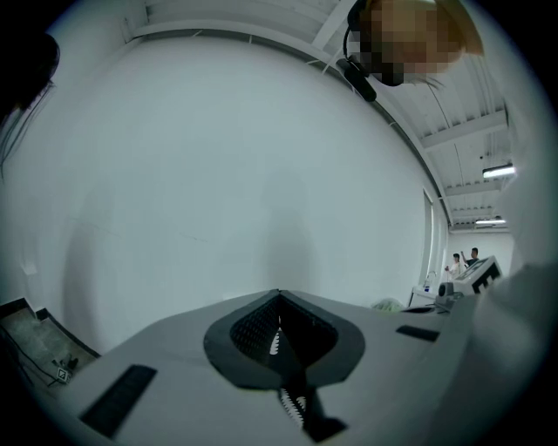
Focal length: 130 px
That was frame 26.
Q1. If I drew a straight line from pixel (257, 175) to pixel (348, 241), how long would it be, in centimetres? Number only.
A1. 61.1

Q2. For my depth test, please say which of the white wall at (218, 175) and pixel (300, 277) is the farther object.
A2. pixel (300, 277)

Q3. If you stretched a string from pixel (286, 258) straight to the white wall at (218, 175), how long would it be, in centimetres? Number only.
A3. 46.3

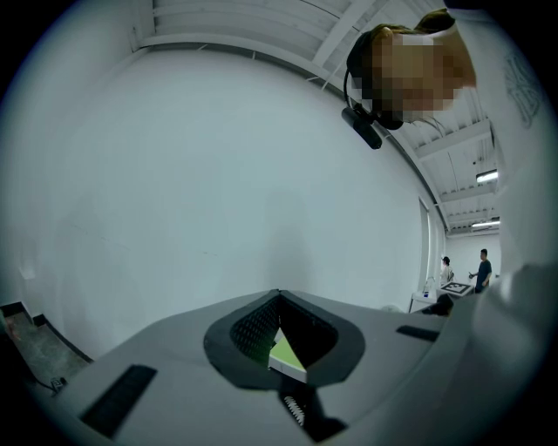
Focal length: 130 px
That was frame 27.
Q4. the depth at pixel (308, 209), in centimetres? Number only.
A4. 67.5

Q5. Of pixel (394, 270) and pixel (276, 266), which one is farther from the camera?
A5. pixel (394, 270)

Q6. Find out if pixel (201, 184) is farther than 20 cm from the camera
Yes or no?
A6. Yes

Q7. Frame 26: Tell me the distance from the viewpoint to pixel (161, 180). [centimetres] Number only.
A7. 41.9

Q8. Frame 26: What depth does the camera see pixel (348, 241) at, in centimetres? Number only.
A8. 70.7

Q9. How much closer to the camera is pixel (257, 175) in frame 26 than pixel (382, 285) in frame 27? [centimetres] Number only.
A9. 27.7

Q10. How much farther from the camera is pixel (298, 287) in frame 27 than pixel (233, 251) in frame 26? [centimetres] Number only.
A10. 8.8

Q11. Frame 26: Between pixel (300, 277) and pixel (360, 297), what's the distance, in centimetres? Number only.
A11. 51.4

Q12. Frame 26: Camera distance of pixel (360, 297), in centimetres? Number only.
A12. 72.9

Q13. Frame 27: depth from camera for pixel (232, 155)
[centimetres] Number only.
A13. 57.4

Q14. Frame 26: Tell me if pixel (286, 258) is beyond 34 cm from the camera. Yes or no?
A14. Yes

